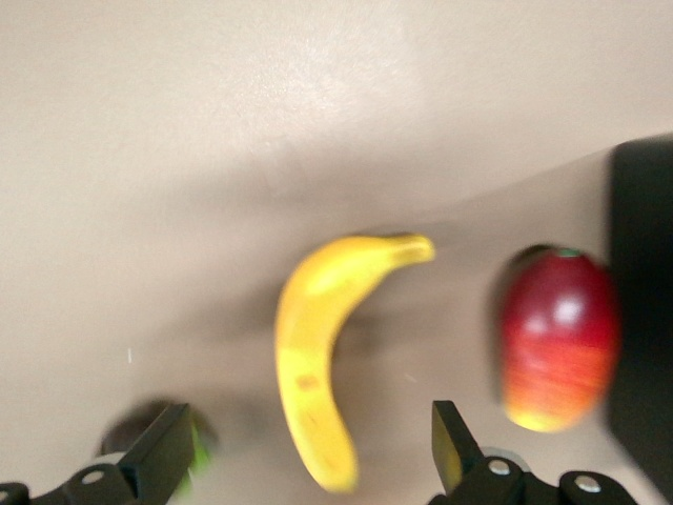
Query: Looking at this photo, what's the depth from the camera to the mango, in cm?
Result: 22.4
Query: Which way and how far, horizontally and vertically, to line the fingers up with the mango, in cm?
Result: right: 13.1 / up: 1.1
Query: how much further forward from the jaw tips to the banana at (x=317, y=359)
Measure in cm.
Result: 7.8
